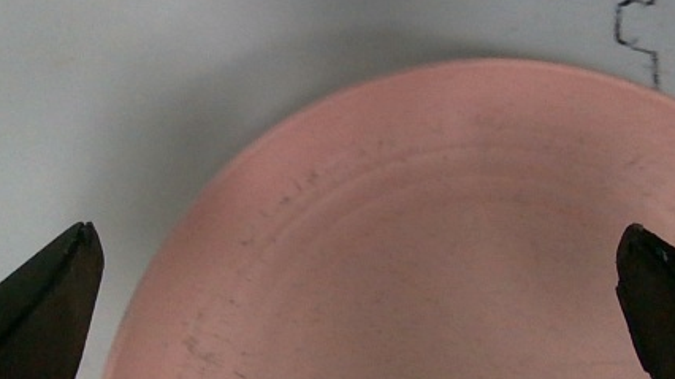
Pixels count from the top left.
Input: gripper close to the pink plate at (x=381, y=292): should it move right or left to back off?
1) right 2) left
Output: 2
Input: Would the gripper's fingertips pass the pink plate at (x=381, y=292) on a forward move of 8.3 centimetres?
1) No 2) Yes
Output: 2
